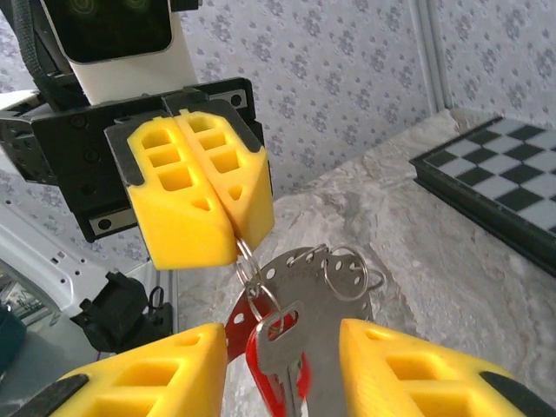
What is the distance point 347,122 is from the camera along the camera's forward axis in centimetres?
80.3

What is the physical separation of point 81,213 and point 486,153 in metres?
0.56

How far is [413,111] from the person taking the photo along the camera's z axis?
83.7 centimetres

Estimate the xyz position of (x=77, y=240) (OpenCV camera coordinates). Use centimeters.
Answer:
(-43.4, 6.8, 72.6)

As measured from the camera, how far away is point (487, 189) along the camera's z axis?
46.0cm

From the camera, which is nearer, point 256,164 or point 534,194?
point 256,164

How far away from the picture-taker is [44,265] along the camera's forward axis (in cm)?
41.6

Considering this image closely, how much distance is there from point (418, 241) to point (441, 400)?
468 millimetres

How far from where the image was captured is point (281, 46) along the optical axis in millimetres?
692

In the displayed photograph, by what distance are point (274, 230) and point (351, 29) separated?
458 millimetres

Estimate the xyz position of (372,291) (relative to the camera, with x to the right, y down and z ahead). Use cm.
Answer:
(12.5, 11.1, 45.5)

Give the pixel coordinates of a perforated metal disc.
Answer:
(323, 291)

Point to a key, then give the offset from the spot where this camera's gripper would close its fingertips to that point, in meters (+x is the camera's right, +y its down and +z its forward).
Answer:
(283, 352), offset (0.001, 0.023, 0.045)

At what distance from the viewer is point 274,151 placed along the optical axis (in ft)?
2.56

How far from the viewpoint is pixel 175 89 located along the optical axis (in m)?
0.16

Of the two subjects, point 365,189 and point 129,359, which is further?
point 365,189

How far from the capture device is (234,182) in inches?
4.45

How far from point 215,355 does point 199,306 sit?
53.3 centimetres

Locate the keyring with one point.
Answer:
(246, 263)

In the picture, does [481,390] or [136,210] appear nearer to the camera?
[481,390]
